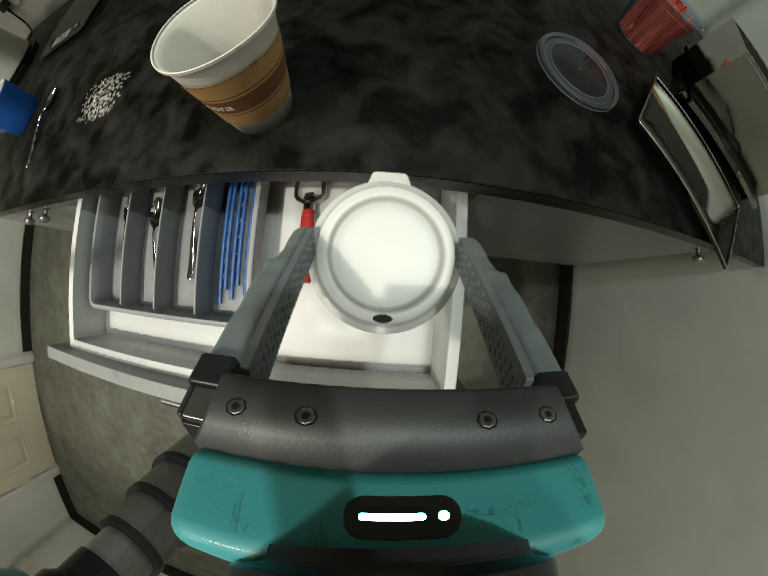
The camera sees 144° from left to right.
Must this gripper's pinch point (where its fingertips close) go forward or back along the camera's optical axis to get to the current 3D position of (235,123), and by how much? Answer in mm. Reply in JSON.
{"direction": "forward", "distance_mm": 29}

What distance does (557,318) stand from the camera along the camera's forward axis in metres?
1.093

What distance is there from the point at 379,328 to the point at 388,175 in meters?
0.090

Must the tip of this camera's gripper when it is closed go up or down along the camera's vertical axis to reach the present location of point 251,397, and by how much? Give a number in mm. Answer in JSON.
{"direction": "down", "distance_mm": 47}

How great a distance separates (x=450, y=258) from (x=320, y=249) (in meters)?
0.071

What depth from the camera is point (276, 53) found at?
0.148 metres

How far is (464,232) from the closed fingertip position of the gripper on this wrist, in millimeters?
151

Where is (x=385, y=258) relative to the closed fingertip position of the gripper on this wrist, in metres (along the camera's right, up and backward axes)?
(-0.001, -0.007, -0.001)

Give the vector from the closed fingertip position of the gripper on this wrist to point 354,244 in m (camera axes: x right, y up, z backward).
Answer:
(-0.018, 0.000, 0.000)

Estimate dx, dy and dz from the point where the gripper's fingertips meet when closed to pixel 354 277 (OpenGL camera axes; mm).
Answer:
(-17, -18, 0)

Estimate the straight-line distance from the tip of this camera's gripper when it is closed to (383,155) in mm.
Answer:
101

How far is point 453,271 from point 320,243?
0.076m

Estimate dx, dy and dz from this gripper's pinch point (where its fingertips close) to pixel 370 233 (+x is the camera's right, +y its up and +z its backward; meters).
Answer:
(-0.009, 0.007, 0.000)

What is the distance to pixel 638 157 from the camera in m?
0.236

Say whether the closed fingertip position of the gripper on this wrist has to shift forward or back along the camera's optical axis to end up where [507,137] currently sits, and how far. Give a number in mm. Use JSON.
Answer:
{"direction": "forward", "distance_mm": 64}

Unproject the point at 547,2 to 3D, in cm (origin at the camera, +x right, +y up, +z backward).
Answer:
(21.4, 37.3, -23.3)

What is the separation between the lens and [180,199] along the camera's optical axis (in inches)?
13.63

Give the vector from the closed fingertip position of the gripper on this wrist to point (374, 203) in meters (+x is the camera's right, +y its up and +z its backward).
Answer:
(-0.007, 0.024, 0.000)

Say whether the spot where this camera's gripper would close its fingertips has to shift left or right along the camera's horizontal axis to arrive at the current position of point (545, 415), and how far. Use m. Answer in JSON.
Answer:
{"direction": "right", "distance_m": 0.034}

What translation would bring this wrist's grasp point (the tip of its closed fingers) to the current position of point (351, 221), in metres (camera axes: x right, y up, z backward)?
(-0.019, 0.013, 0.000)
